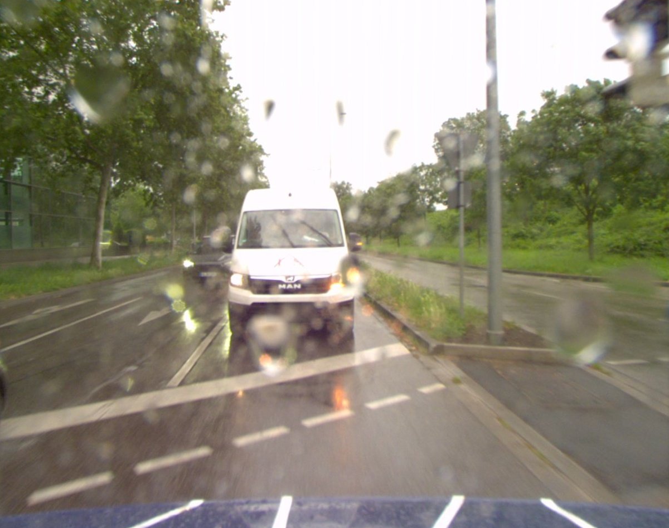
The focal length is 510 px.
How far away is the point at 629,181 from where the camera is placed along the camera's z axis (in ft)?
85.8

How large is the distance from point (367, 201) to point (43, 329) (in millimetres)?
62271

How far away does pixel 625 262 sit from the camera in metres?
25.0

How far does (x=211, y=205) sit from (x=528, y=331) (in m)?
40.8

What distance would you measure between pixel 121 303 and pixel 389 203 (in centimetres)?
5568

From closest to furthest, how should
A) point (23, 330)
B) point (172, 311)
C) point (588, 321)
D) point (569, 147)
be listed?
point (23, 330) → point (588, 321) → point (172, 311) → point (569, 147)

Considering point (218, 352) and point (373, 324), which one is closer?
point (218, 352)

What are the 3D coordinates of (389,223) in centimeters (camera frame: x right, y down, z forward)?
(732, -577, 7154)

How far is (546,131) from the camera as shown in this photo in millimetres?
23847

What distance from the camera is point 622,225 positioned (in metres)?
32.0

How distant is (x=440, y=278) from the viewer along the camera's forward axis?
2169 centimetres

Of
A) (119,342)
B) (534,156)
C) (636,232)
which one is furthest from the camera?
(636,232)

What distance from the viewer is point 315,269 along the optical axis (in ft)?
27.0

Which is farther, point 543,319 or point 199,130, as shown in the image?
point 199,130

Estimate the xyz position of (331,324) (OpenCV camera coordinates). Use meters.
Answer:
(-0.08, 0.92, 7.83)

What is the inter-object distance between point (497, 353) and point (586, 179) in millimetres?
19055

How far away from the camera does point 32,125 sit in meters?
17.1

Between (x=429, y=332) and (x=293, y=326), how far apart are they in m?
2.07

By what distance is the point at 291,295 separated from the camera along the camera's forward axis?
7757 millimetres

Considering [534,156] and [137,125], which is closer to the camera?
[137,125]

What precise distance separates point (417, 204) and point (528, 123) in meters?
28.2

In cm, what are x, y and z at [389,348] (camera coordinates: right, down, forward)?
(80, 127, 789)

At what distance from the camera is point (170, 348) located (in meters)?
7.82
